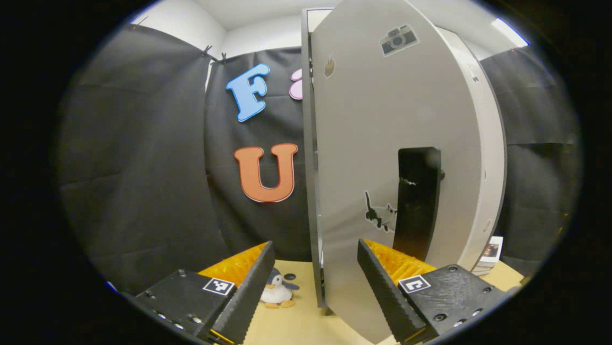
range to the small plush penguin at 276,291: 446 millimetres
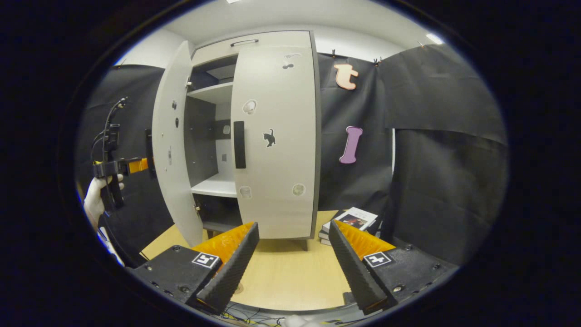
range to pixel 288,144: 410 millimetres
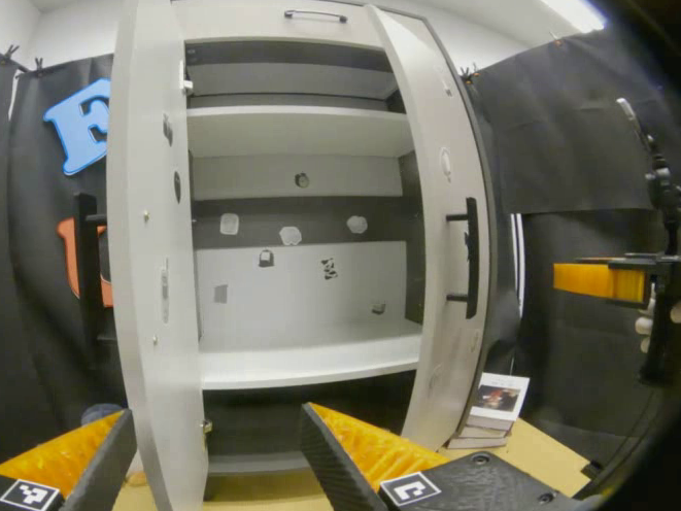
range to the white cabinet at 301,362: 490 millimetres
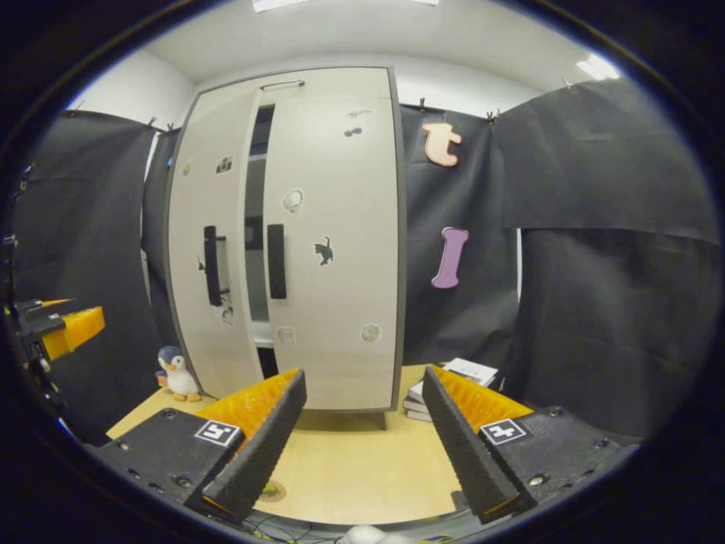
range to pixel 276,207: 387 millimetres
